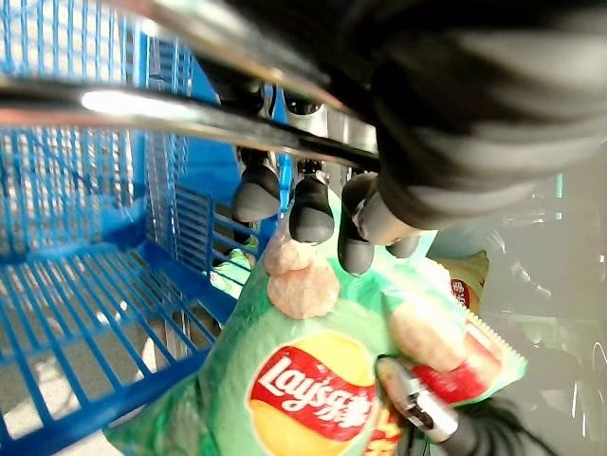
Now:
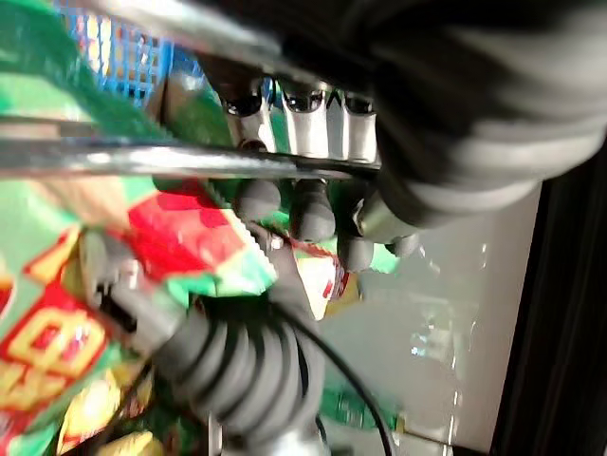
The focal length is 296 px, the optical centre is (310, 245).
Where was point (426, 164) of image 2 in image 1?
on the gripper
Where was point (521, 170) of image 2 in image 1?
on the gripper
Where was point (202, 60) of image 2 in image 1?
on the gripper
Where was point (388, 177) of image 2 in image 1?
on the gripper
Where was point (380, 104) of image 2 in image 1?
on the gripper
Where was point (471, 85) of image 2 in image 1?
on the gripper
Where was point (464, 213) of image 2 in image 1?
on the gripper
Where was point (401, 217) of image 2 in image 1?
on the gripper
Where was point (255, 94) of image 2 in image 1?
on the gripper
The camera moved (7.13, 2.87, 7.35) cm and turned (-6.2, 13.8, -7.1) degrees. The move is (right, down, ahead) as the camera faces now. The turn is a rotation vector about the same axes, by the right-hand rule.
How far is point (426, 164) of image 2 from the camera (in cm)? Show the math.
Match in image 1: it moves with the camera, so can't triangulate
Depth by eye: about 6.1 cm
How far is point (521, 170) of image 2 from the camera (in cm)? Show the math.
Match in image 1: it moves with the camera, so can't triangulate
Depth by eye: about 5.5 cm
